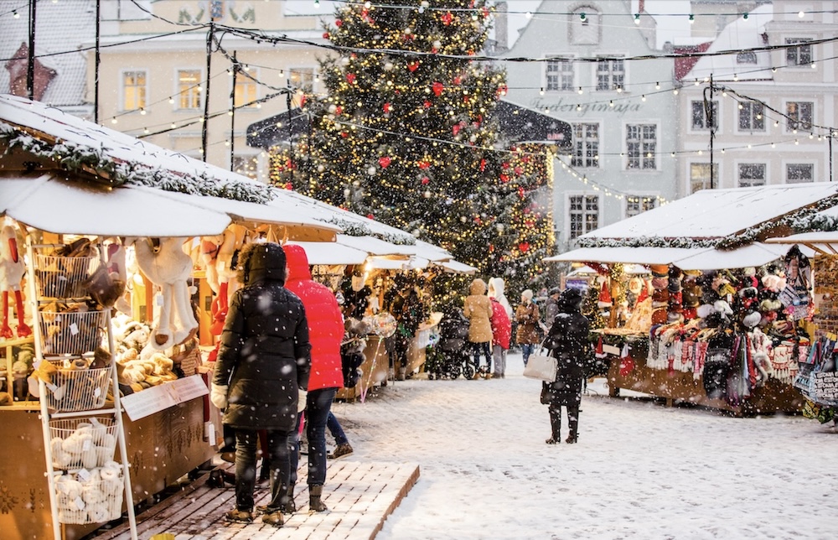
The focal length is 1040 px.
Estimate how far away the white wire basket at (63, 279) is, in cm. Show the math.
Endpoints: (34, 265), (98, 265)
Real size ≈ 36.8 cm
Apparent size = 98 - 34 = 64 px
Depth = focal length × real size / apparent size = 1040 × 36.8 / 64 = 598.0 cm
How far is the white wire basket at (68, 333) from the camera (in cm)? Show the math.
Endpoints: (39, 331), (103, 330)
Real size ≈ 36.8 cm
Apparent size = √((103 - 39)² + (331 - 330)²) = 64 px
Depth = focal length × real size / apparent size = 1040 × 36.8 / 64 = 598.0 cm
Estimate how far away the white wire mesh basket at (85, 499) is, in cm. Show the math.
Endpoints: (56, 499), (123, 499)
Real size ≈ 37.2 cm
Apparent size = 123 - 56 = 67 px
Depth = focal length × real size / apparent size = 1040 × 37.2 / 67 = 577.4 cm
